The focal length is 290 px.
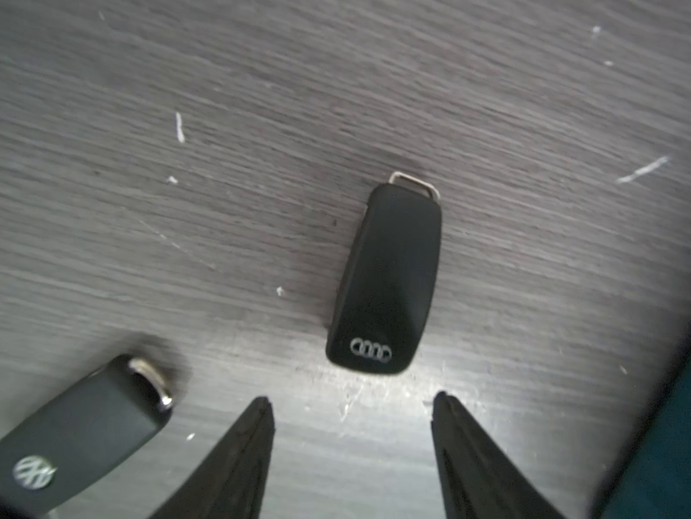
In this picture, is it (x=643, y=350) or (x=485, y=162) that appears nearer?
(x=485, y=162)

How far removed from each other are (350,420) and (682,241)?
16.4 centimetres

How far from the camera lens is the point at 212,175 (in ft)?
0.35

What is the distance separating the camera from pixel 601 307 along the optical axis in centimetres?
12.9

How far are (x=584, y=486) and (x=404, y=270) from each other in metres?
0.15

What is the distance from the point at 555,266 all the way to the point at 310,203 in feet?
0.35

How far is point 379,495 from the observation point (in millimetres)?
139

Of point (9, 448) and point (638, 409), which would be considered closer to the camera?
point (9, 448)

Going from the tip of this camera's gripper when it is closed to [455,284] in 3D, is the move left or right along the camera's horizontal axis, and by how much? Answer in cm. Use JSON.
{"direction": "right", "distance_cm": 4.5}

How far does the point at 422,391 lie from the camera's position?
0.428ft

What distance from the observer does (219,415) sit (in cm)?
12.5

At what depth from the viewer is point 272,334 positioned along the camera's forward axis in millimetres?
120

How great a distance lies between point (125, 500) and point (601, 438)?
0.727 feet

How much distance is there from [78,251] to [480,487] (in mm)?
145

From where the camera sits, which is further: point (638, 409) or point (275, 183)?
point (638, 409)

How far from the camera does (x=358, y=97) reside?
0.10 meters

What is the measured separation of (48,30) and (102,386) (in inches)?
4.50

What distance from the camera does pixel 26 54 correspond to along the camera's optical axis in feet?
0.31

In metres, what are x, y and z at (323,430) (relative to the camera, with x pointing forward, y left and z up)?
(0.130, 0.010, -0.071)

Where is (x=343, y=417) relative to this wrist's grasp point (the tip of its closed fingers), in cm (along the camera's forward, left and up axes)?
(3.3, 0.2, -1.7)

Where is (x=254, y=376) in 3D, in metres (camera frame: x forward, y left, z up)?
(0.123, 0.038, -0.046)

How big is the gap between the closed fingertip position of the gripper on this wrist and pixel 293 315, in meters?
0.04

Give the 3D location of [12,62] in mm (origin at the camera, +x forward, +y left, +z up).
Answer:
(96, 112, 62)

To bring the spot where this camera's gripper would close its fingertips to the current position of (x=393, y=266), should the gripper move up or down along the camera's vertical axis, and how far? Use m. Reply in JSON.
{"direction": "up", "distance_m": 0.046}

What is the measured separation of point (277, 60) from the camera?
0.332 ft
